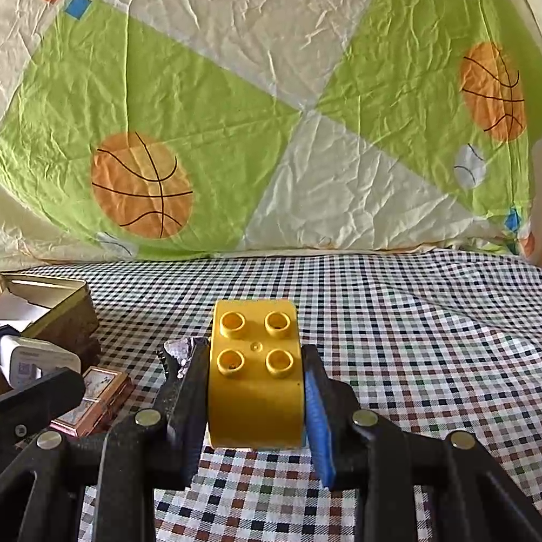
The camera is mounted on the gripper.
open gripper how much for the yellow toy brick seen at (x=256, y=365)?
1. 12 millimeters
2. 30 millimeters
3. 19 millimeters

2.

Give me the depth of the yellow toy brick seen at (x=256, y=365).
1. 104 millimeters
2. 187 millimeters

1.

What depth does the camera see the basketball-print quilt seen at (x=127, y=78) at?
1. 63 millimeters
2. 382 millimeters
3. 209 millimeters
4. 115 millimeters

2.

